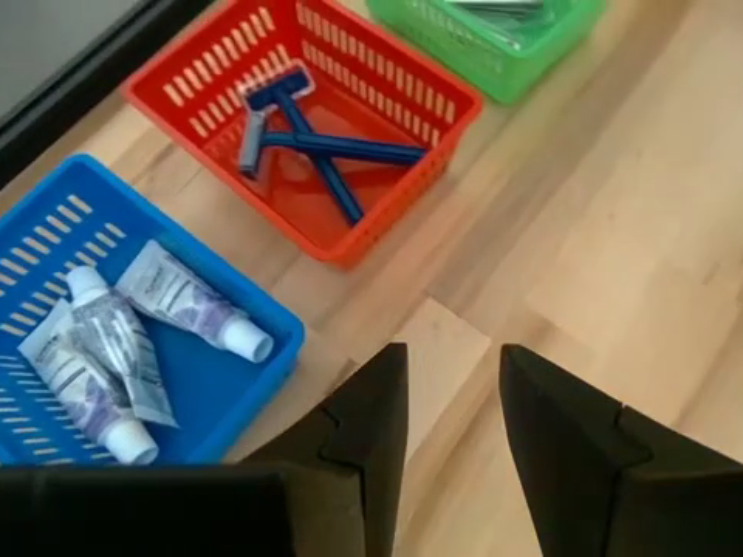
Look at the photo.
What's the forward offset of the blue basket at pixel (5, 248) from the fingertips along the tool axis? [mm]
=> around 128 mm
What's the forward offset of the red basket at pixel (376, 95) from the fingertips along the tool axis? [mm]
=> around 213 mm
how much to nudge the hand left or right for the red basket at pixel (376, 95)
[mm]
=> left: 31 mm
Sideways distance, fingertips to the blue basket at pixel (5, 248)? [mm]
=> left: 202 mm
